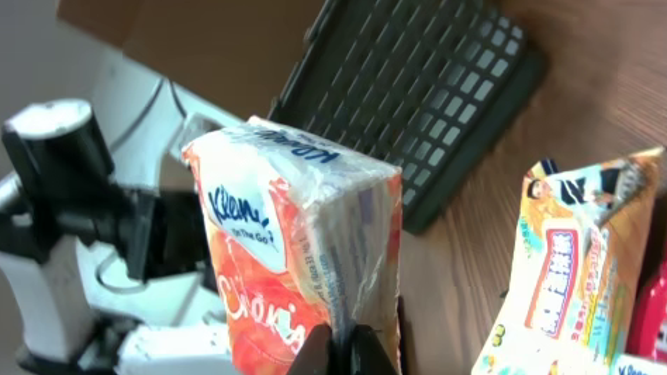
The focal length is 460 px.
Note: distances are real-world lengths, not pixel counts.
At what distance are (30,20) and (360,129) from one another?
7.590ft

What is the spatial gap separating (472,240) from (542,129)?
0.151 meters

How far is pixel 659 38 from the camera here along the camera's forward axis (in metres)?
0.399

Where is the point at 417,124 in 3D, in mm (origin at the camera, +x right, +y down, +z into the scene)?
(113, -85, 611)

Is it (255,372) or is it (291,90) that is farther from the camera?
(291,90)

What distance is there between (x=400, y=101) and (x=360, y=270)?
0.533m

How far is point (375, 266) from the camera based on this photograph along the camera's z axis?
91 millimetres

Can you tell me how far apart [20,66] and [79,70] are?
0.936 feet

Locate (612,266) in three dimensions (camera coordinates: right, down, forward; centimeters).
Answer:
(18.5, 5.2, 29.7)

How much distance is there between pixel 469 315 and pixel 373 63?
0.321 metres

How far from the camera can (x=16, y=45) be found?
2.248 meters

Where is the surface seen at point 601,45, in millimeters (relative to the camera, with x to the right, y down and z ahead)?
(287, -152, 476)

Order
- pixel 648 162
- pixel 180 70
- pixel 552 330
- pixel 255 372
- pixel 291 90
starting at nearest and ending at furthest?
1. pixel 255 372
2. pixel 648 162
3. pixel 552 330
4. pixel 291 90
5. pixel 180 70

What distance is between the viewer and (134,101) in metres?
2.365

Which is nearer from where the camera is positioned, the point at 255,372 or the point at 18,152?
the point at 255,372

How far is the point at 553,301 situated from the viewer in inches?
13.48

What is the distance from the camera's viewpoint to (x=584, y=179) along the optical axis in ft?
1.086

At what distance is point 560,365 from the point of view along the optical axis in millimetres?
313

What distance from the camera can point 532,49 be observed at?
1.939 ft

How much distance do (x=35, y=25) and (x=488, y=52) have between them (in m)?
2.412

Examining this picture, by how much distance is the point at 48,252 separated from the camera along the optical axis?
16.71 inches

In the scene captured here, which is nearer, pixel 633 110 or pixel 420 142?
pixel 633 110

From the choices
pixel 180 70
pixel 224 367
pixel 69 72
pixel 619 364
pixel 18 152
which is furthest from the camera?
pixel 69 72
